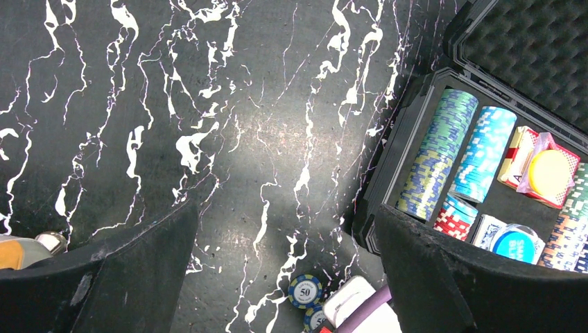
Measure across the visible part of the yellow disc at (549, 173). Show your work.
Physical size ≈ 4.8 cm
Endpoints: (549, 150), (549, 195)
Size in the image = 195 − 150 = 45 px
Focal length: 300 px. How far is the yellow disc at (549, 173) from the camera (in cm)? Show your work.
Distance from the camera = focal length × physical size ÷ size in the image = 300 × 4.8 ÷ 45 = 32.0 cm
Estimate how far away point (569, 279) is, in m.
0.045
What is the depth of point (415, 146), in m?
0.307
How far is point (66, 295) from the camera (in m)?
0.062
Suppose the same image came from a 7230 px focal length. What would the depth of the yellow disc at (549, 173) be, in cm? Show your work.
Distance from the camera = focal length × physical size ÷ size in the image = 7230 × 4.8 ÷ 45 = 771.2 cm
